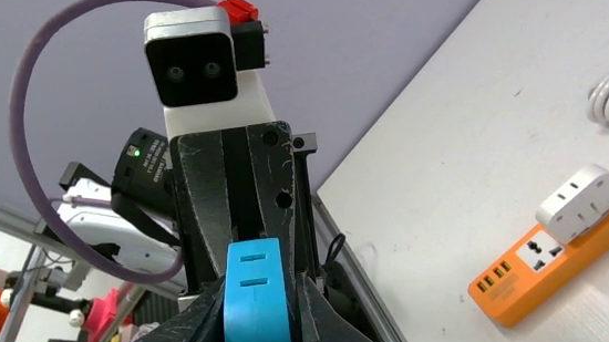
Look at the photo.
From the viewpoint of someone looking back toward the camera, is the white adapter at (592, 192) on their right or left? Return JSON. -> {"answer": "left"}
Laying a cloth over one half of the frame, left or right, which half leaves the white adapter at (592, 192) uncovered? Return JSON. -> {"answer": "left"}
